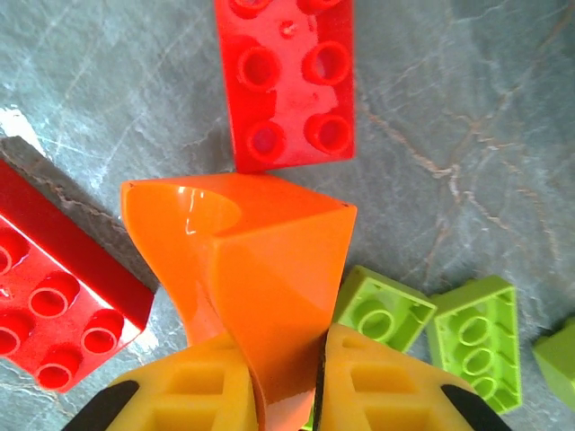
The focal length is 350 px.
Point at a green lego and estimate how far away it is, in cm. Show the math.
Location: (472, 331)
Opposite edges: (430, 348), (517, 343)
Size in pixels = √((517 - 430)² + (348 - 343)²) = 87 px
Real size ≈ 3.4 cm
Depth = focal length × real size / size in pixels = 350 × 3.4 / 87 = 13.7 cm
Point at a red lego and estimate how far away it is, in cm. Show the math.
Location: (286, 48)
Opposite edges: (227, 86), (353, 84)
Size in pixels = √((353 - 227)² + (86 - 84)²) = 126 px
Real size ≈ 3.0 cm
Depth = focal length × real size / size in pixels = 350 × 3.0 / 126 = 8.3 cm
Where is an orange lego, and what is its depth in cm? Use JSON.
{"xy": [246, 250], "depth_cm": 6.1}
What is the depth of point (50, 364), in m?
0.092
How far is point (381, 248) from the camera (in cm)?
12.6
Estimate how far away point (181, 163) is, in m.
0.103
